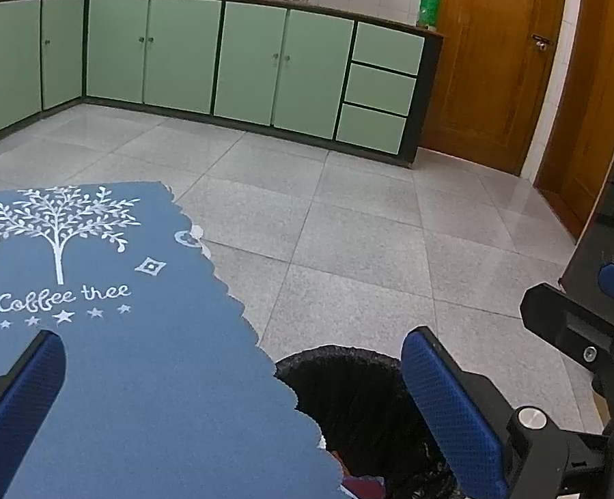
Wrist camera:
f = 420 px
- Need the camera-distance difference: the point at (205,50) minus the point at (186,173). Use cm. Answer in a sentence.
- My estimate is 36 centimetres.
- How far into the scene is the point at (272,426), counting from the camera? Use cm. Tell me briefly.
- About 29 centimetres.
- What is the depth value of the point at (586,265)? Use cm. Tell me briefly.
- Depth: 130 centimetres.
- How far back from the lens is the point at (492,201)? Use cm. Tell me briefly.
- Estimated at 217 centimetres.
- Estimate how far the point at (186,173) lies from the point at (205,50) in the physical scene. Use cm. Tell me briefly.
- ~86 centimetres
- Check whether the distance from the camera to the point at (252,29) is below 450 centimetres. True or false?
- true
